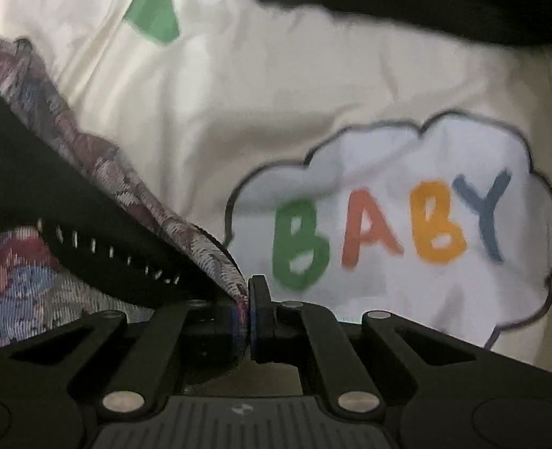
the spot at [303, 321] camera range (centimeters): 9.2
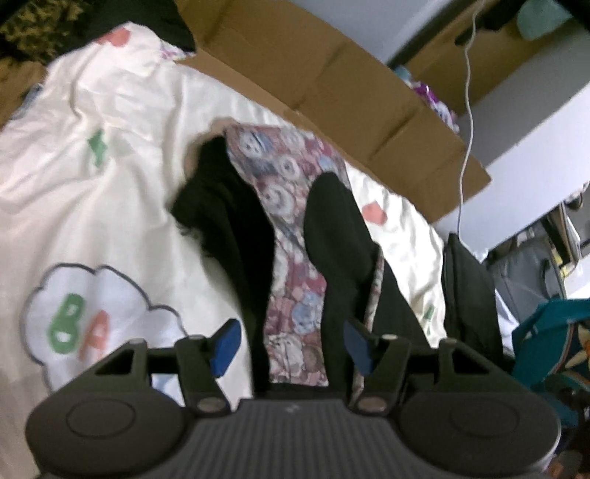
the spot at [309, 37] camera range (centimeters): 45.0
